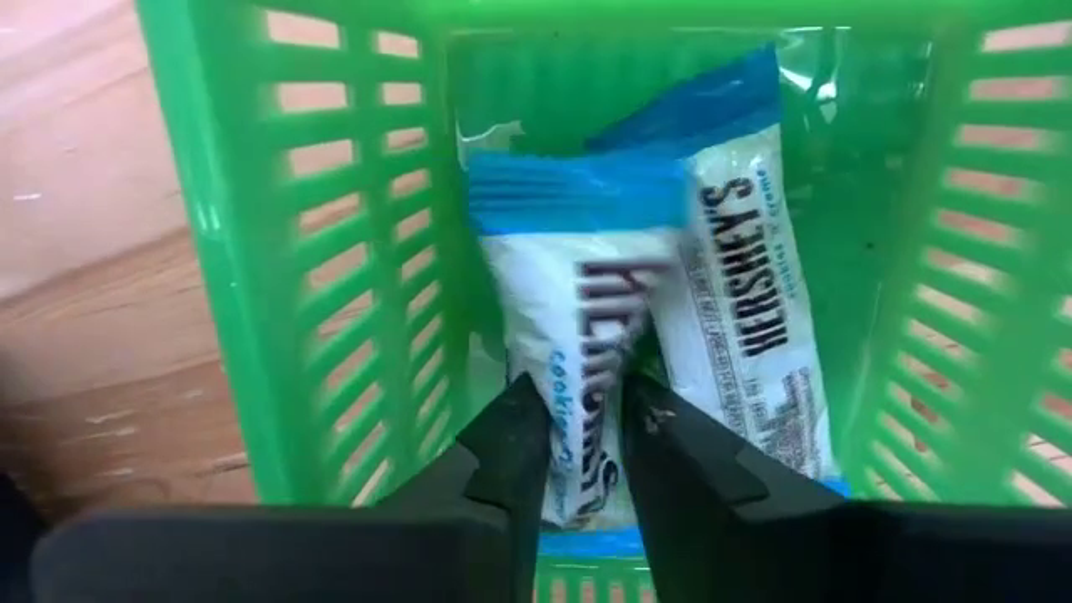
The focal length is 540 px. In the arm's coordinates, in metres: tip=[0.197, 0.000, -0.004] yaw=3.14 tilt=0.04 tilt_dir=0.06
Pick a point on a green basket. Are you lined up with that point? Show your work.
Green basket: pixel (287, 252)
Spot straight below the gripper: (589, 400)
Gap right in the picture ≈ -0.036 m
Gap up in the picture ≈ 0.041 m
Picture right, in the arm's axes = (cos(yaw), sin(yaw)) = (cos(3.14), sin(3.14)) = (-1.000, 0.002)
Picture up, in the arm's axes = (-sin(yaw), cos(yaw)) = (-0.002, -1.000)
Move = gap right * picture right + gap up * picture up = -0.036 * (-1.000, 0.002) + 0.041 * (-0.002, -1.000) = (0.036, -0.041) m
Target = tip + move = (0.197, 0.000) + (0.036, -0.041) = (0.233, -0.041) m
Length of the move = sqrt(0.036^2 + (-0.041)^2) = 0.055 m
Lined up (within 0.02 m)? 0.055 >= 0.02, so no
